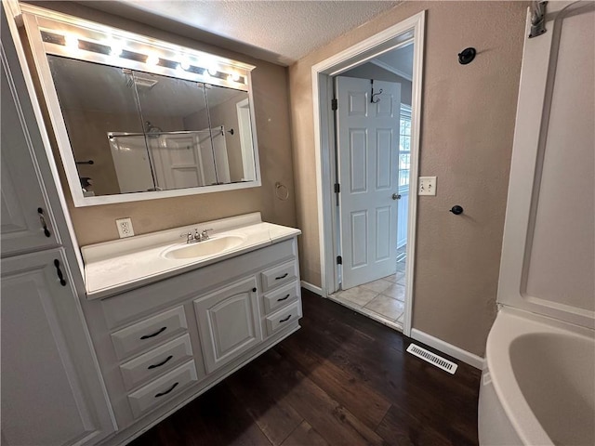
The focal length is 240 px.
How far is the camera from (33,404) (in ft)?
2.86

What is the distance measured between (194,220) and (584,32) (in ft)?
7.06

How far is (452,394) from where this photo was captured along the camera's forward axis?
1.29m

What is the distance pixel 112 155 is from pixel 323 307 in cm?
193

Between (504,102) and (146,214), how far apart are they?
2.08 m

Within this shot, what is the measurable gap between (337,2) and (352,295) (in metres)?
2.21

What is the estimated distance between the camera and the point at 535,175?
40.7 inches

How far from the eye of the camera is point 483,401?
0.89m

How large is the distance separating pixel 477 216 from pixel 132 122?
2.06 meters

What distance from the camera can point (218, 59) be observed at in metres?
1.69

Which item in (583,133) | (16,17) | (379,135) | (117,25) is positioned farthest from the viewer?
(379,135)

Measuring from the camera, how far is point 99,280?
107cm

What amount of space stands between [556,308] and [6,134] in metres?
2.17

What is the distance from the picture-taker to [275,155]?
85.4 inches

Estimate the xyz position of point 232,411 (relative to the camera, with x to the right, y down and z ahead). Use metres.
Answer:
(-0.35, 1.02, 1.27)

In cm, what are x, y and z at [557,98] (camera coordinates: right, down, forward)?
(105, -50, 95)

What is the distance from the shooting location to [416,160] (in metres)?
1.43

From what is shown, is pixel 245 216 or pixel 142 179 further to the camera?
pixel 245 216

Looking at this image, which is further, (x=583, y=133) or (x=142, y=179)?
(x=142, y=179)

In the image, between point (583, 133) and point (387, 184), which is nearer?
point (583, 133)

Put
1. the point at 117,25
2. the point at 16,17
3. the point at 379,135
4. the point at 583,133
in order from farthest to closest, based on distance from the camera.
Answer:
the point at 379,135
the point at 117,25
the point at 16,17
the point at 583,133

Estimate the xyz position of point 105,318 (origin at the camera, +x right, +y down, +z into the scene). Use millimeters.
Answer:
(-814, 404, 1000)

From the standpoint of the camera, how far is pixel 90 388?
99 cm
